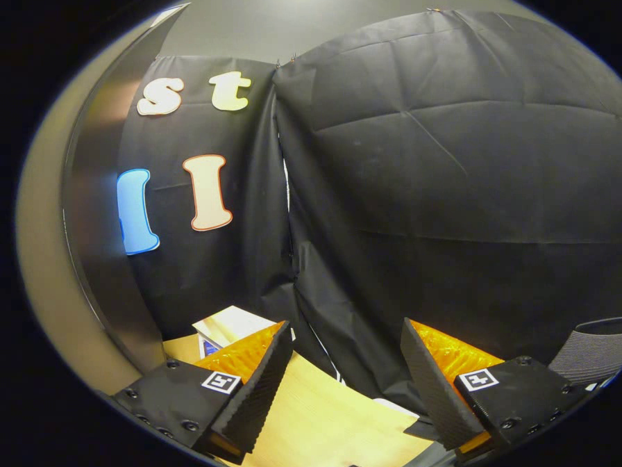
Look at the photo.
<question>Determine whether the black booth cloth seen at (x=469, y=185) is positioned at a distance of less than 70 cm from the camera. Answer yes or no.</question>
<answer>yes</answer>
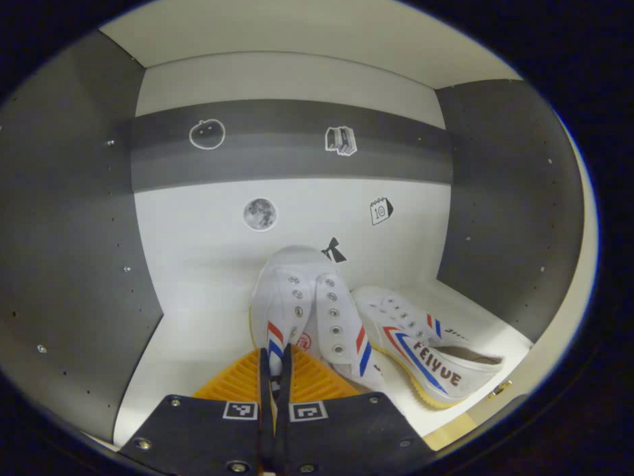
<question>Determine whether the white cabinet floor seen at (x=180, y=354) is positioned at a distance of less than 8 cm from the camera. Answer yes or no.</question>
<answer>no</answer>
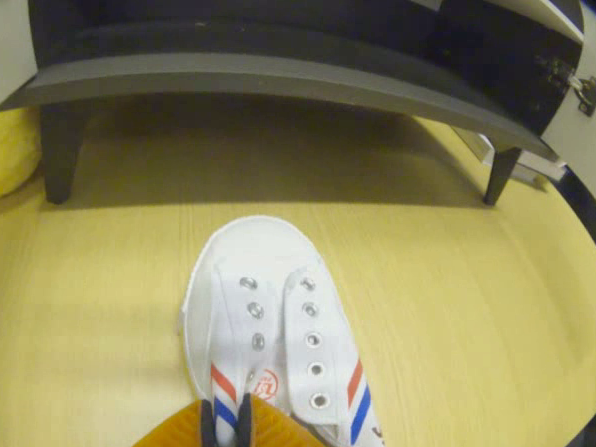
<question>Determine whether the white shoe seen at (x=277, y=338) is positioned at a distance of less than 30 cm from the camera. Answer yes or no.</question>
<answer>yes</answer>
